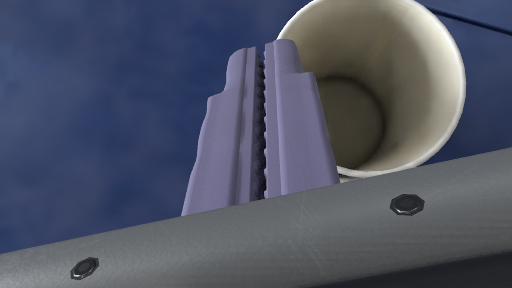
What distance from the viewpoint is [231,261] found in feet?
0.222

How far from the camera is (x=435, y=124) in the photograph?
0.639ft

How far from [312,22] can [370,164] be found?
7.9cm

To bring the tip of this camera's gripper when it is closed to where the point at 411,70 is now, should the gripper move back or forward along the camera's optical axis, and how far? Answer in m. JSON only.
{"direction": "forward", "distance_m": 0.035}

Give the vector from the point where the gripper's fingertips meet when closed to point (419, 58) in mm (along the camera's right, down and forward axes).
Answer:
(67, -10, 25)

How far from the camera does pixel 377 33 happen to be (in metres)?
0.216

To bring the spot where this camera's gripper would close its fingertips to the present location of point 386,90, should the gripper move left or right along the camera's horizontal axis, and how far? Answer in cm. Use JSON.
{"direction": "right", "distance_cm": 6.3}

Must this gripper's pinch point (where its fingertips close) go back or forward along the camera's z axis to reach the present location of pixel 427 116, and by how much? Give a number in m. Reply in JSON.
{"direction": "forward", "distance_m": 0.023}

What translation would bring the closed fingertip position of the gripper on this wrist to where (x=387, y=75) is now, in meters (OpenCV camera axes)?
(0.061, -0.007, 0.056)

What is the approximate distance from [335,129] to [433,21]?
0.088 metres

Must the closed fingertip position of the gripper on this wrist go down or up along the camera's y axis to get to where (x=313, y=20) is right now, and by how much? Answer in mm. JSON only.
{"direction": "up", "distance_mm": 24}

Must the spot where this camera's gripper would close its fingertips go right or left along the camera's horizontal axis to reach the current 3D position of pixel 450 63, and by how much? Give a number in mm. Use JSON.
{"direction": "right", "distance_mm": 72}

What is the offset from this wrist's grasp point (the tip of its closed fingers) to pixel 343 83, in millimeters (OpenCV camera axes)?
(44, -6, 82)

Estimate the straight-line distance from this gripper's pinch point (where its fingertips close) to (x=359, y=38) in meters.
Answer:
0.064

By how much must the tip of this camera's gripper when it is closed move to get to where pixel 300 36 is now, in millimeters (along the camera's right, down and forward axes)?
(14, -19, 20)

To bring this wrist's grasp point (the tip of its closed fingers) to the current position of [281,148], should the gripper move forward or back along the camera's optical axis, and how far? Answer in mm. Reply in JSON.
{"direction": "back", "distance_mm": 74}

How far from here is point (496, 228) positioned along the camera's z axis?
60 mm

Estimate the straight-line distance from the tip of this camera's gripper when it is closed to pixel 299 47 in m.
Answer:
0.036

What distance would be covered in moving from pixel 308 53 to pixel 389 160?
0.063 m

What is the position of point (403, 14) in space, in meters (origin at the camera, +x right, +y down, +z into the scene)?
(0.061, -0.053, 0.196)
